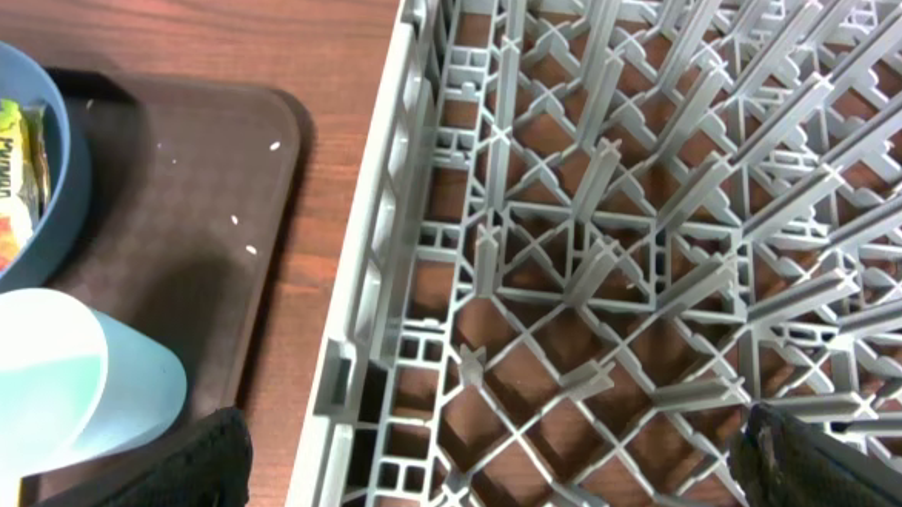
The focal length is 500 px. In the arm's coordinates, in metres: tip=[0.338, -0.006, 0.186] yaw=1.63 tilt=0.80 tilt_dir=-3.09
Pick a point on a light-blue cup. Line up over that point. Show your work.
Light-blue cup: at (65, 358)
Spot straight below the gripper: (482, 455)
Offset right in the image ~ -0.221 m
Offset up in the image ~ 0.044 m
Image right, in the arm's axes = (cos(yaw), sin(yaw)) = (cos(1.63), sin(1.63)) = (-0.059, 0.998)
Image up, in the arm's axes = (-sin(yaw), cos(yaw)) = (-0.998, -0.059)
Move = offset right * image right + offset up * image up = -0.221 * (-0.059, 0.998) + 0.044 * (-0.998, -0.059) = (-0.031, -0.223) m
Target = tip + move = (0.338, -0.006) + (-0.031, -0.223) = (0.307, -0.229) m
Distance to move = sqrt((-0.031)**2 + (-0.223)**2) = 0.225 m
Lined up before the move (within 0.02 m)? 0.225 >= 0.02, so no
